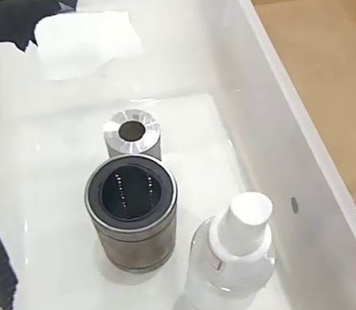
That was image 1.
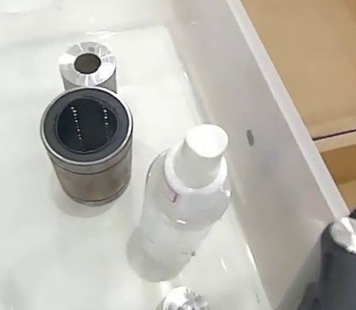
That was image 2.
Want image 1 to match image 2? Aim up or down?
down
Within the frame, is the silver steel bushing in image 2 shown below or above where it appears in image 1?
above
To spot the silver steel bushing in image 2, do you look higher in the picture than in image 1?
yes
